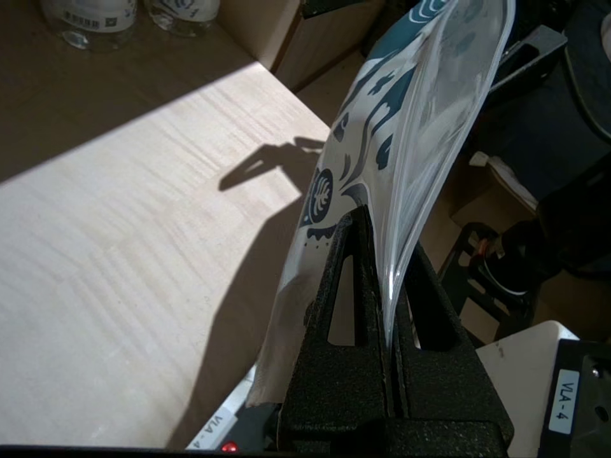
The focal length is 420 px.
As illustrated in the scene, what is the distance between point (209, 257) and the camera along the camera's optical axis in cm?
32.3

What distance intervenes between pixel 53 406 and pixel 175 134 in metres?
0.222

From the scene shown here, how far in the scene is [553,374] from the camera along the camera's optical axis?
0.229 metres

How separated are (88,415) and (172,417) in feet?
0.152

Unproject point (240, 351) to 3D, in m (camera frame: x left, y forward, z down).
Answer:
(0.046, 0.299, 0.087)

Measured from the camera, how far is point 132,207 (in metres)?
0.317

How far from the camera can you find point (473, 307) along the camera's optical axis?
553 mm

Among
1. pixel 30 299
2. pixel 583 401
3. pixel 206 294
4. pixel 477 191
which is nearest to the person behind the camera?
pixel 583 401

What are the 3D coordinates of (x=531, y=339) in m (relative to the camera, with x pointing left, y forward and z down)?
(-0.155, 0.271, 0.076)

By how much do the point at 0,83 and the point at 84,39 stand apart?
0.073 m

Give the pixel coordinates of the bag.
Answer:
(400,128)

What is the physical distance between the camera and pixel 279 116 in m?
0.430

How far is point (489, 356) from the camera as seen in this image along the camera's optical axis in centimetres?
30.5

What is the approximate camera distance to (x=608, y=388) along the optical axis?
0.216 meters

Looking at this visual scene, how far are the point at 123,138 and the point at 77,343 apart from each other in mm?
163

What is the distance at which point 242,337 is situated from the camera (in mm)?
304

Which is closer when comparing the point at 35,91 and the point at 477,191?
the point at 35,91

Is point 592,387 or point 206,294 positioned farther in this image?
point 206,294
